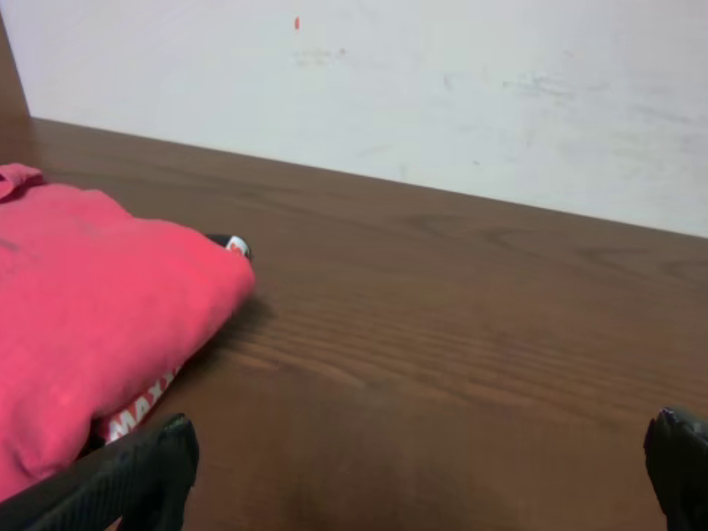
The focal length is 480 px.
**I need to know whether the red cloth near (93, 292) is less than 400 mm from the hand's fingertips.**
yep

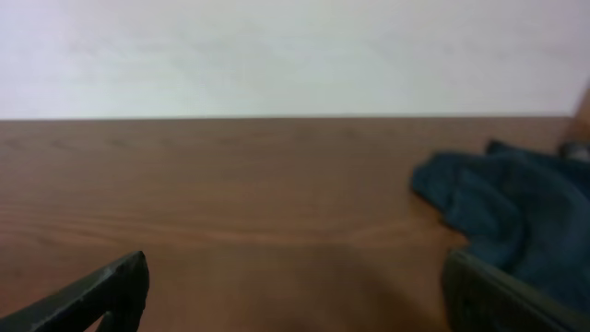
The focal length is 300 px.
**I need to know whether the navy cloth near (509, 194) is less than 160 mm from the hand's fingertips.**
nope

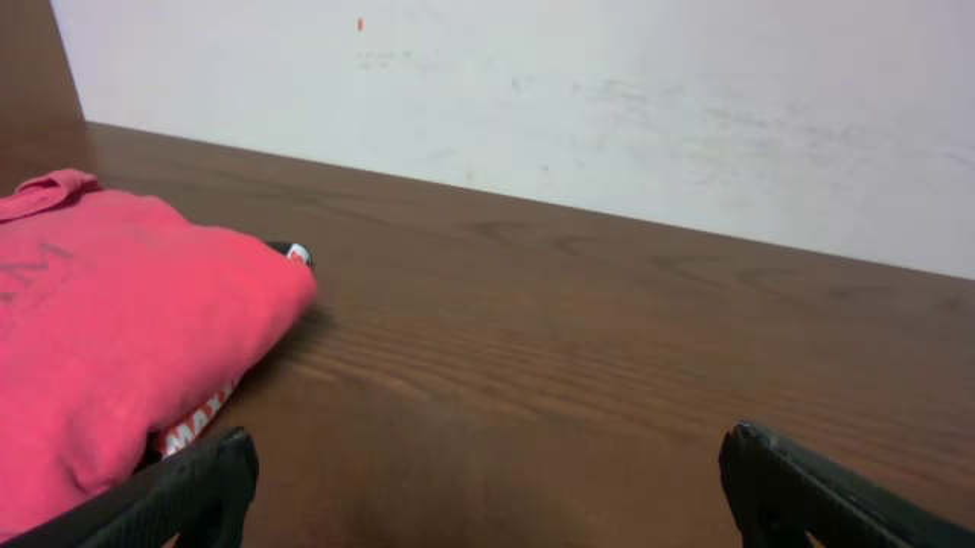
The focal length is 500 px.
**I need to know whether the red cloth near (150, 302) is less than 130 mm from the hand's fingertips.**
nope

